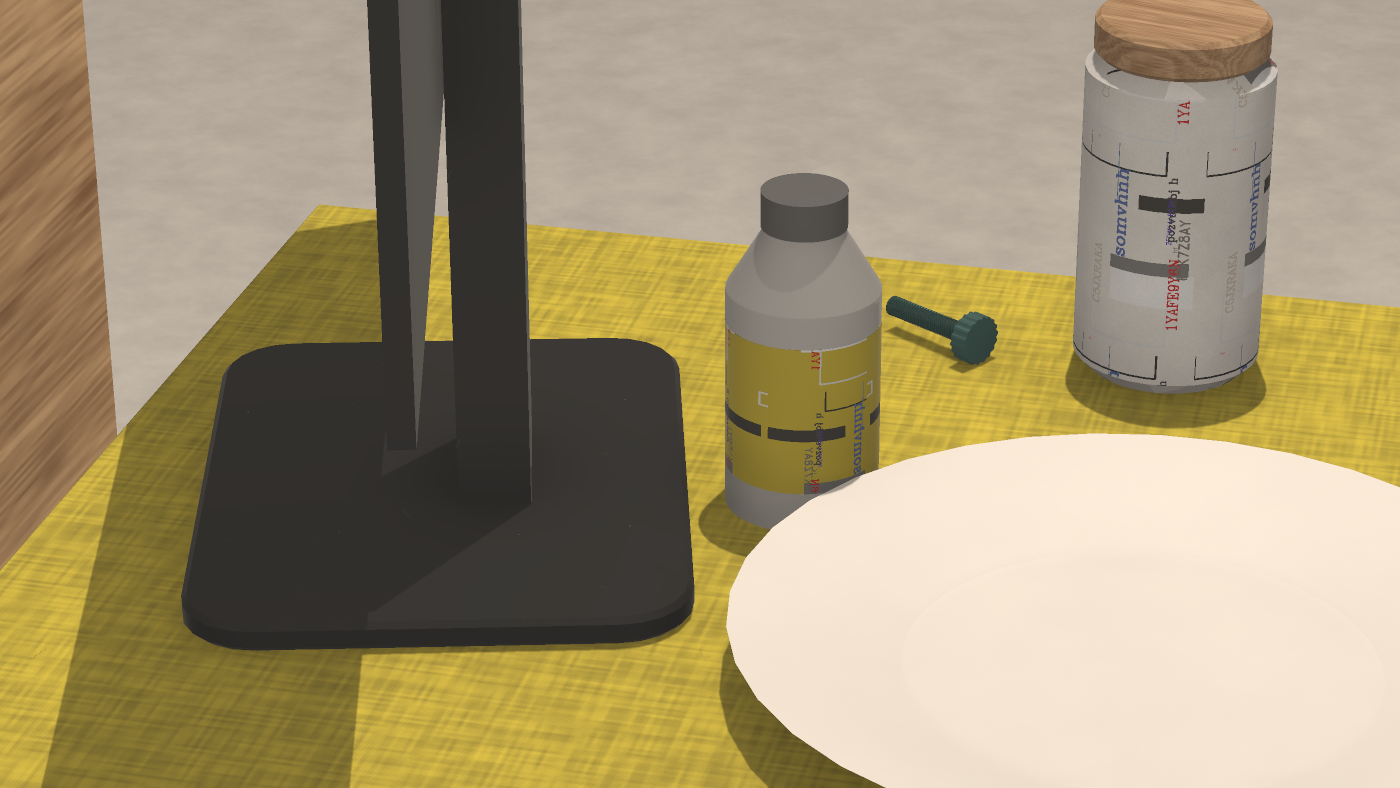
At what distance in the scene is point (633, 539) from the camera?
125.8cm

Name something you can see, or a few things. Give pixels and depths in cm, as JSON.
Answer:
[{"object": "bottle", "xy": [800, 354], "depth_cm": 125.4}, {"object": "monitor", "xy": [483, 497], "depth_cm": 128.0}]

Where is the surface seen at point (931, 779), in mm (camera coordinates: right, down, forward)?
(69, 115, 1108)

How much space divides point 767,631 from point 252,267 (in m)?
2.37

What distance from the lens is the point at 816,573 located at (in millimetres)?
1226

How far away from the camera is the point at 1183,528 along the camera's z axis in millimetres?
1268

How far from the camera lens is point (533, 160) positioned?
12.283ft

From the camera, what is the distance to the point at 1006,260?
138.36 inches

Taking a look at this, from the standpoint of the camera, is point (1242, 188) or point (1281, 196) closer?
point (1242, 188)

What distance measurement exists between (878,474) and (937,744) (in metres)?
0.16

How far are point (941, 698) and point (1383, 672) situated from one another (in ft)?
0.47

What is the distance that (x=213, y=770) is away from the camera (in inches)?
45.03

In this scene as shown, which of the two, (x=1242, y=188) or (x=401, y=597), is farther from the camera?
(x=1242, y=188)

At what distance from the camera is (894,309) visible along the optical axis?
1.43 meters

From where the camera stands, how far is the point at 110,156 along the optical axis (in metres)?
3.76

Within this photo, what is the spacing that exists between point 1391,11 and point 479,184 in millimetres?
3043

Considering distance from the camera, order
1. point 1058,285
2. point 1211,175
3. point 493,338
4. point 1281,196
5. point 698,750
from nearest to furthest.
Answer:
point 698,750 < point 493,338 < point 1211,175 < point 1058,285 < point 1281,196

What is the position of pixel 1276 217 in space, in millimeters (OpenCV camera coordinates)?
(560, -172, 3606)
